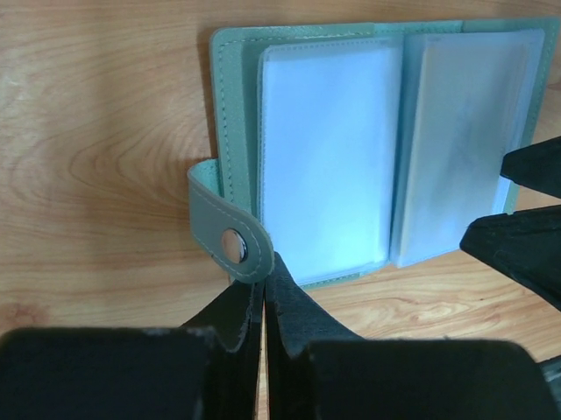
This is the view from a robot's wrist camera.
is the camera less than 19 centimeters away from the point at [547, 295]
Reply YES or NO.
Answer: YES
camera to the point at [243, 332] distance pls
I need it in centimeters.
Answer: 7.2 centimeters
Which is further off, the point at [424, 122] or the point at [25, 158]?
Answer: the point at [424, 122]
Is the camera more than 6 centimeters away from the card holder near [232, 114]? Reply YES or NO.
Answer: YES
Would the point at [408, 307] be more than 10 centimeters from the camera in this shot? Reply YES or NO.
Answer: YES
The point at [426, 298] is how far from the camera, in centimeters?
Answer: 21.0 centimeters
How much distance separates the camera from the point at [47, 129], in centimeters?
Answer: 10.8 centimeters
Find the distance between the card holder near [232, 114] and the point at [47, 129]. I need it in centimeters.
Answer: 5.6 centimeters
